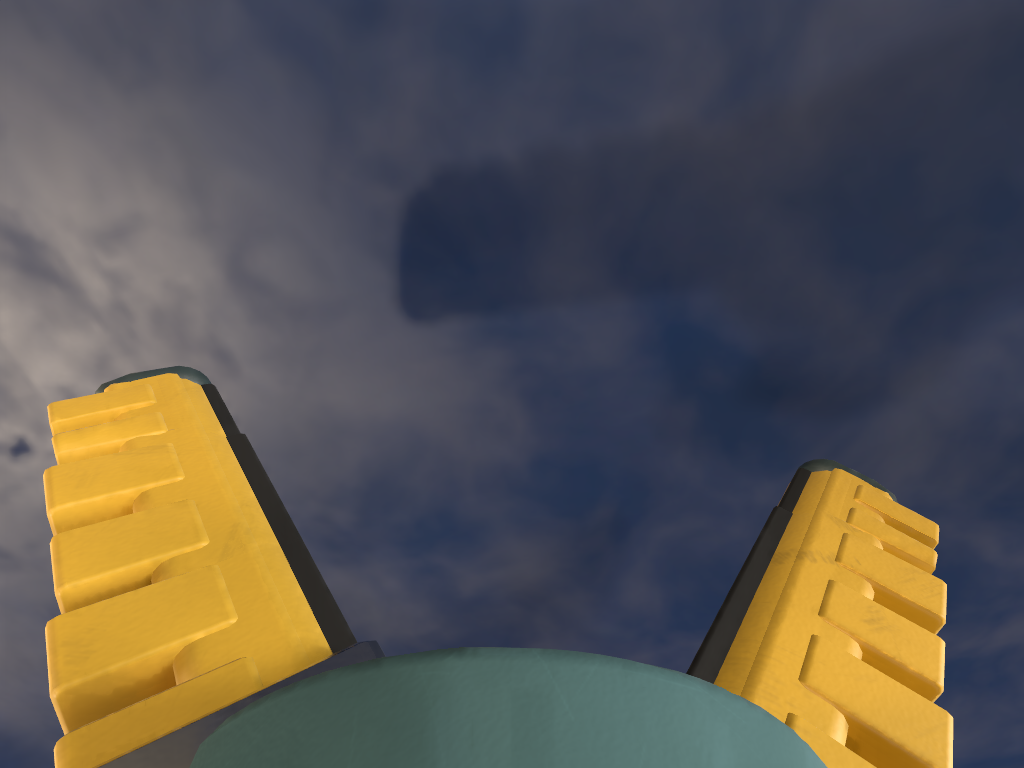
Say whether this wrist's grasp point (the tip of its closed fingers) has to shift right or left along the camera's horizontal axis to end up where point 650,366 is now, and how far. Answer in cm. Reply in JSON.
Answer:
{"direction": "right", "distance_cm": 4.1}

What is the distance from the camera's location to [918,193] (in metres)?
0.139

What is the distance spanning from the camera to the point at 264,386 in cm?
16.7

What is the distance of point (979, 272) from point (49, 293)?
0.251 m

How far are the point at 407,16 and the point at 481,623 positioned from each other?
0.196 m

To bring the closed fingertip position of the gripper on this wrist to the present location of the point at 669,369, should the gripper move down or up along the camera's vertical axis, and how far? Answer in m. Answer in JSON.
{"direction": "up", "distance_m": 0.023}

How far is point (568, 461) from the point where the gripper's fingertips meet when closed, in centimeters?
6.5

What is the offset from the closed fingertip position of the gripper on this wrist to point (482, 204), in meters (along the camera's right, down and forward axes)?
(-0.007, -0.064, 0.024)

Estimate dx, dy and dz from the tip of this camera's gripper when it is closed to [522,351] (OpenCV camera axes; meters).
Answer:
(0.004, -0.028, 0.043)

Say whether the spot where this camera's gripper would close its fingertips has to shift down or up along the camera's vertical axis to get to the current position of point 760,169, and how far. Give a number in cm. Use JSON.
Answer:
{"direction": "up", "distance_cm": 7.1}

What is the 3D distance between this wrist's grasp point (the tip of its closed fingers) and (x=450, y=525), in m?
0.083

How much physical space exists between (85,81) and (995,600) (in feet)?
1.069

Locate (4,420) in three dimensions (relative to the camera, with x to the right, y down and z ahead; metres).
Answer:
(-0.159, 0.011, 0.176)

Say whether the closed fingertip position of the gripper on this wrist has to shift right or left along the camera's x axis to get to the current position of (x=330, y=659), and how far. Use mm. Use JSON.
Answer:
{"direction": "left", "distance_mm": 17}

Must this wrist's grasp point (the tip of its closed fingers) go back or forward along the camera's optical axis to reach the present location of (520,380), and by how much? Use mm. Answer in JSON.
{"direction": "forward", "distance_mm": 48}

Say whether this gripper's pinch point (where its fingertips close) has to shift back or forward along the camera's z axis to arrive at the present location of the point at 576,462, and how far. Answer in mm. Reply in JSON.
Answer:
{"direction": "forward", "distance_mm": 62}

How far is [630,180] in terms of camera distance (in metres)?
0.138

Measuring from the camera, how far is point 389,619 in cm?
21.6

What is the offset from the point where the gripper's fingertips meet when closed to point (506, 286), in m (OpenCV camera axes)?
(-0.001, -0.045, 0.034)

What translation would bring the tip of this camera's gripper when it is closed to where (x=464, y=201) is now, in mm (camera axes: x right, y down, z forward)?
(-11, -65, 24)
